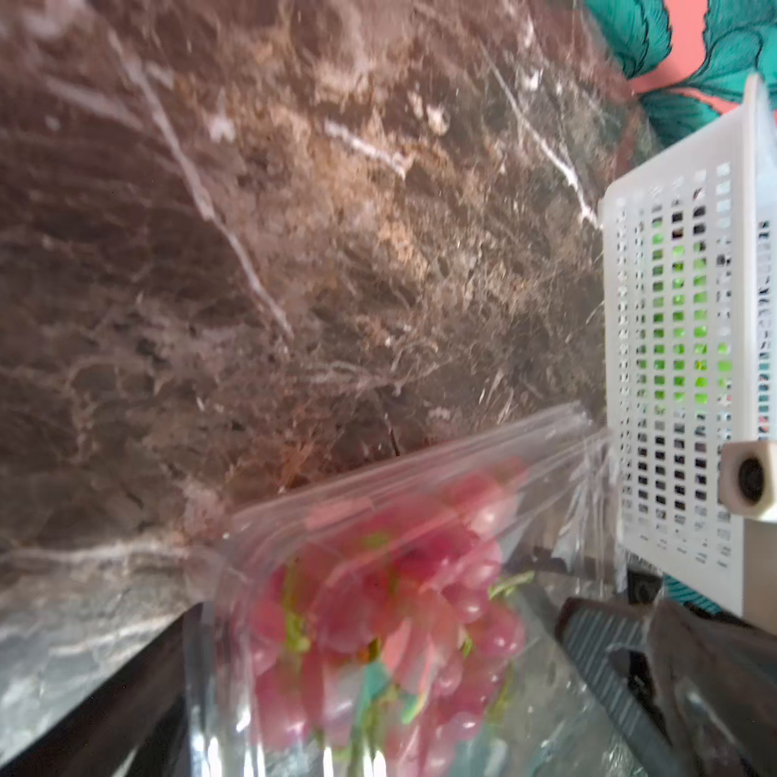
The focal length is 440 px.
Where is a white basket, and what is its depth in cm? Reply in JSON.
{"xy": [694, 214], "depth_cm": 28.9}
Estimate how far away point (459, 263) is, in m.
0.221
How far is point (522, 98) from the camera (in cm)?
26.5
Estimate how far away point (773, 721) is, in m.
0.062
